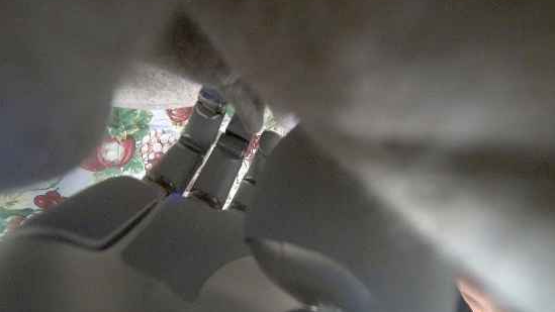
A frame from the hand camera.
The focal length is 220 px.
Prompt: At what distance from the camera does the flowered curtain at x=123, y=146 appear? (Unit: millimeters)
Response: 386

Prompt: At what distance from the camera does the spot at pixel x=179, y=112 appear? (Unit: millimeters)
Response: 460

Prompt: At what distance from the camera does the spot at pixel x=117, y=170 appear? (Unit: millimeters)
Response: 393

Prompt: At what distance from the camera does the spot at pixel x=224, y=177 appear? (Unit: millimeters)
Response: 112

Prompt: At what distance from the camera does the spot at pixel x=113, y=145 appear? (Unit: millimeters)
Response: 375

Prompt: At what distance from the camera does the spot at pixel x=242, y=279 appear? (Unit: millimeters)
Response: 53

